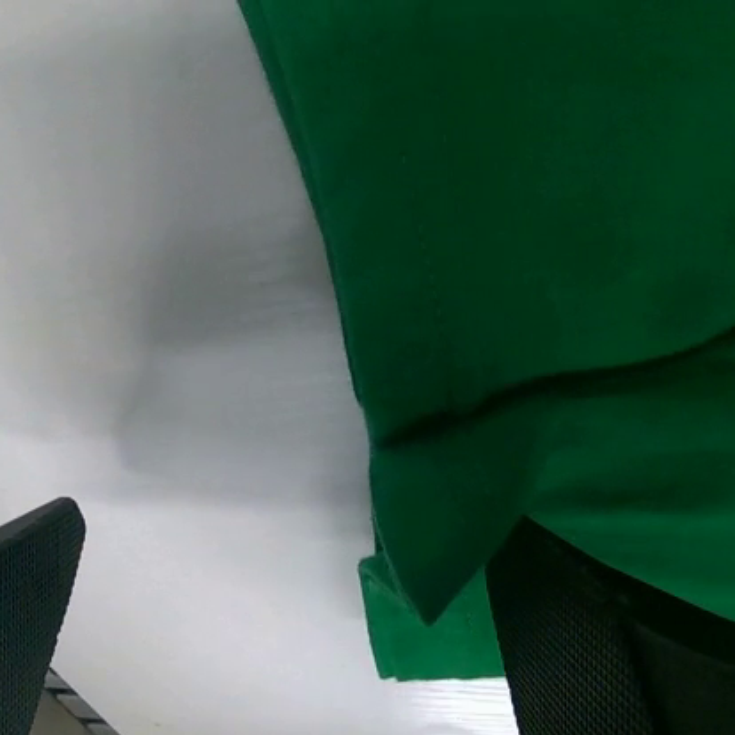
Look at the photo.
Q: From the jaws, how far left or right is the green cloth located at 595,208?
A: right 1.8in
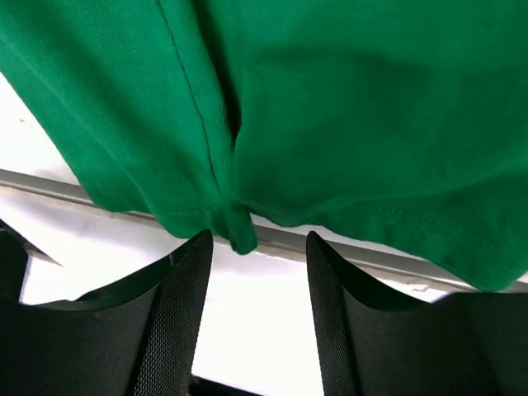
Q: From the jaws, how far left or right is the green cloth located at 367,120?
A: right 1.4in
